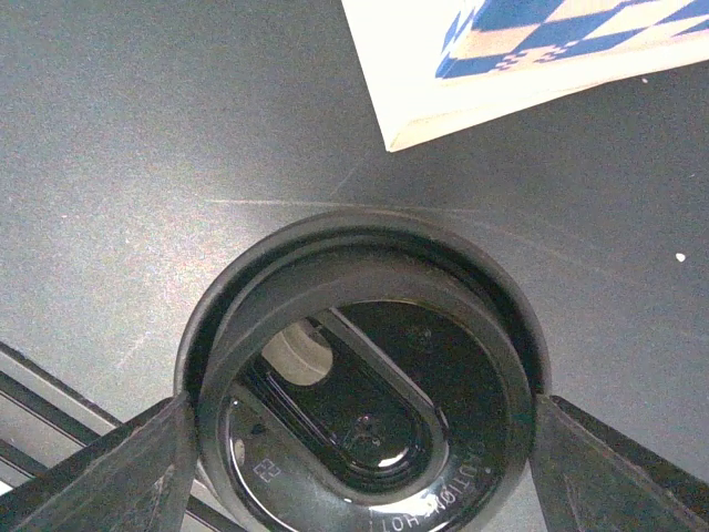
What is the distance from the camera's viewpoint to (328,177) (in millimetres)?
186

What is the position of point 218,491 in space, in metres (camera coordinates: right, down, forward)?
(-0.029, 0.049, 0.095)

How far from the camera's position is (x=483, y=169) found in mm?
187

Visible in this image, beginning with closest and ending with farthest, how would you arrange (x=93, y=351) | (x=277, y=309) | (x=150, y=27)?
1. (x=277, y=309)
2. (x=150, y=27)
3. (x=93, y=351)

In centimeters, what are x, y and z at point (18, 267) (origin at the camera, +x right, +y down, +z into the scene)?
(-14.7, 0.0, 19.0)

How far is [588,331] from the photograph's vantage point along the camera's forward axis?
202mm

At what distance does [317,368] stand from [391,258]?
2.8cm

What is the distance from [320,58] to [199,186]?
0.242 feet

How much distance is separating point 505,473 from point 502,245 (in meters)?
0.12

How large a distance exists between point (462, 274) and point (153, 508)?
0.271 ft

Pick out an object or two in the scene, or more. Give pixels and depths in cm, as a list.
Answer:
- black plastic lid (366,388): 9.5 cm

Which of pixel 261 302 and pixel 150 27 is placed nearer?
pixel 261 302

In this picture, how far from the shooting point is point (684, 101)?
0.18m

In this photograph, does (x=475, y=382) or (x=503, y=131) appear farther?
(x=503, y=131)

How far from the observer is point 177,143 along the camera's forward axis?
182 mm

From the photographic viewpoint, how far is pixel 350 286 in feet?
0.28

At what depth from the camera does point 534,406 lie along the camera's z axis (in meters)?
0.09

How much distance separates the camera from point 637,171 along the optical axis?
189 mm
